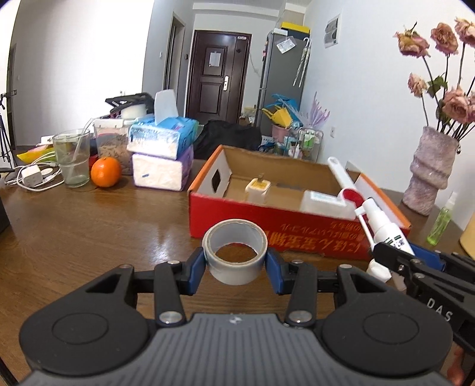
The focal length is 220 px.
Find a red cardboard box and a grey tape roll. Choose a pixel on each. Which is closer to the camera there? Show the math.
Red cardboard box: at (284, 176), depth ≈ 46.9 cm
Grey tape roll: at (236, 231), depth ≈ 16.2 cm
Compare the depths: 16.2 < 46.9
Answer: grey tape roll
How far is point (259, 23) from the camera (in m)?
3.381
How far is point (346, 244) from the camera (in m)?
0.273
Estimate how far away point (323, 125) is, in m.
1.896
